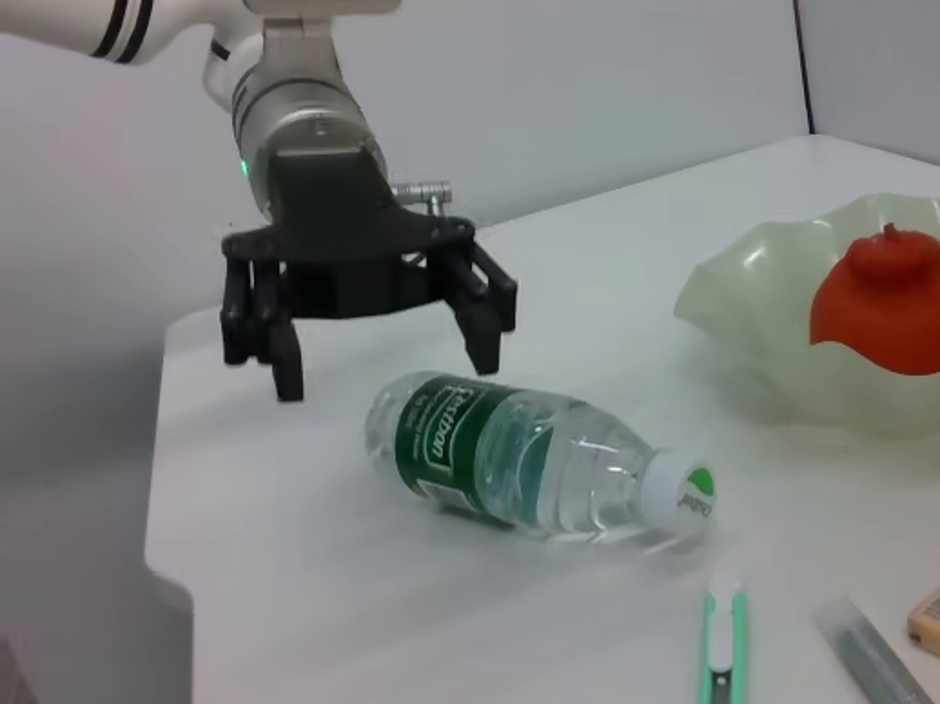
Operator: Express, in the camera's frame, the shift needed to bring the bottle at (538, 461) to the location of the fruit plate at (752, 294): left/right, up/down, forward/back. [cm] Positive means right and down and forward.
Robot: (+11.2, -7.3, +14.8)
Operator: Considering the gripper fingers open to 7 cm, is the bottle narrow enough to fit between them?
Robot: Yes.
